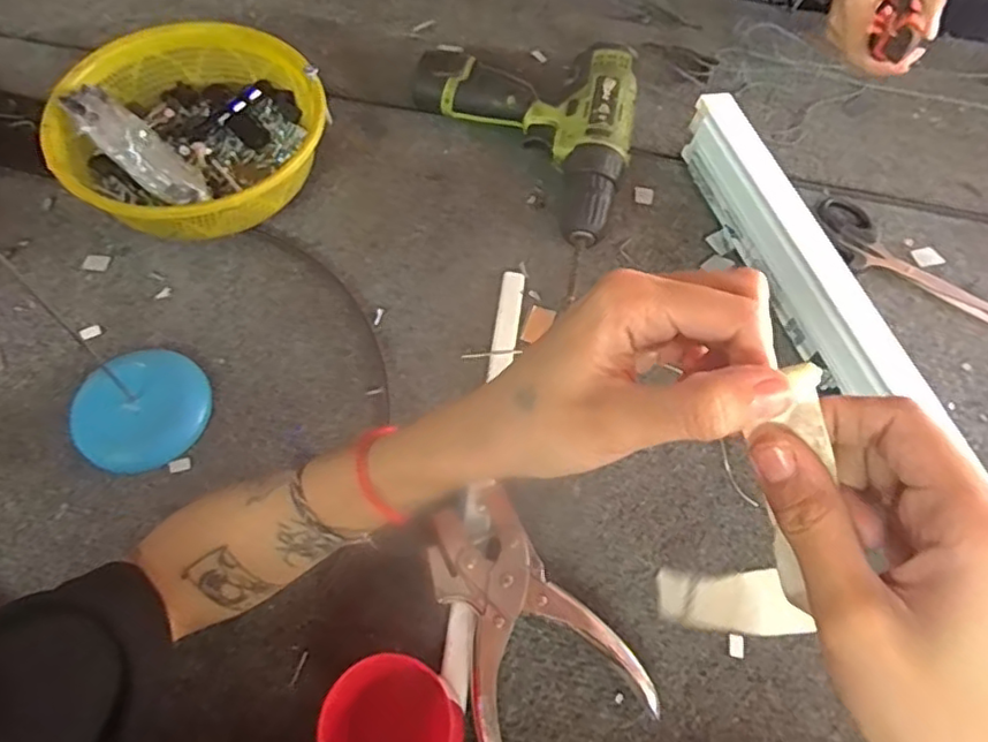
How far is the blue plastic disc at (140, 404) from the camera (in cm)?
44.0
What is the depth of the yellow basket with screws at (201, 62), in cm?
51.7
